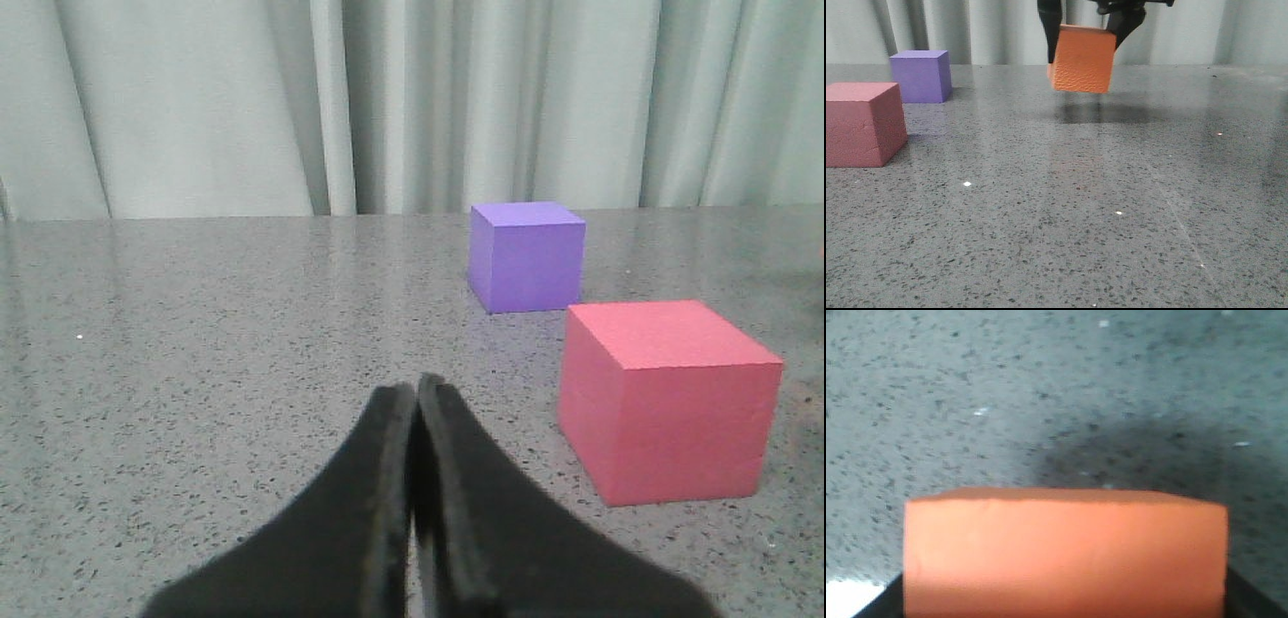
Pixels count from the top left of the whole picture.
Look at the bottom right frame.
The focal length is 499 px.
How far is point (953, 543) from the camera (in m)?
0.08
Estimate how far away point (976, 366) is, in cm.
19.9
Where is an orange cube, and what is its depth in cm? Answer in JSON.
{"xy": [1065, 591], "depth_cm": 8.2}
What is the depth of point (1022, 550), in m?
0.08
